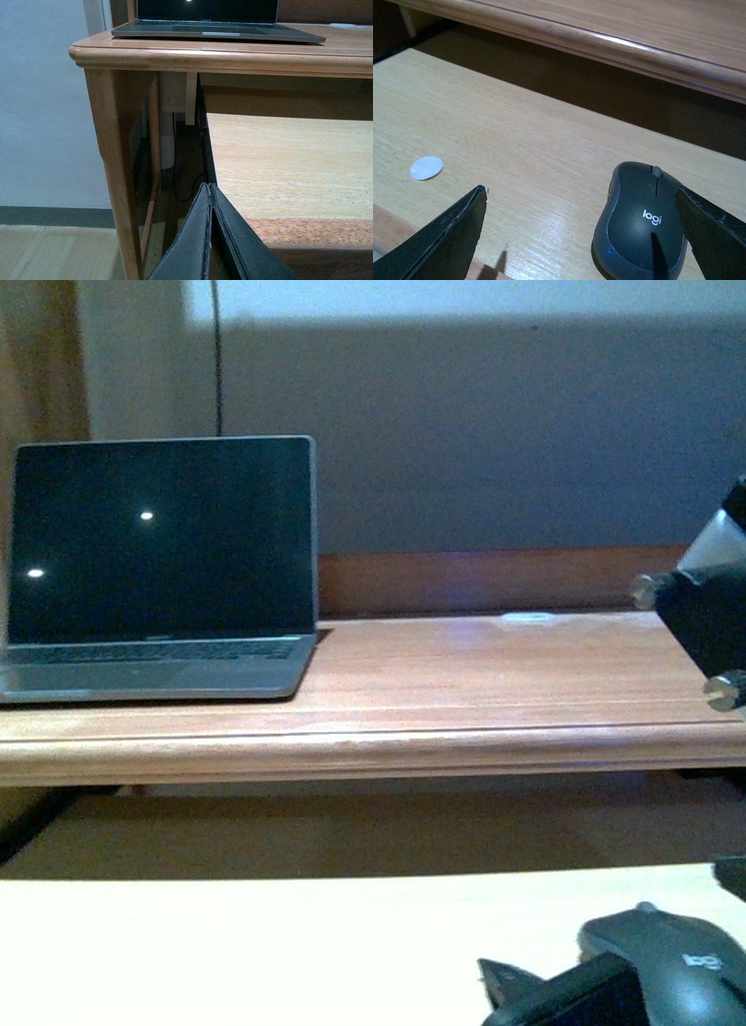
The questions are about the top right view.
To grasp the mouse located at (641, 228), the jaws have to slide right.
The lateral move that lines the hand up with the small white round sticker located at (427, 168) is 11.9 centimeters left.
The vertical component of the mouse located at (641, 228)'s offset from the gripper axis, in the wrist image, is 4.4 centimeters down.
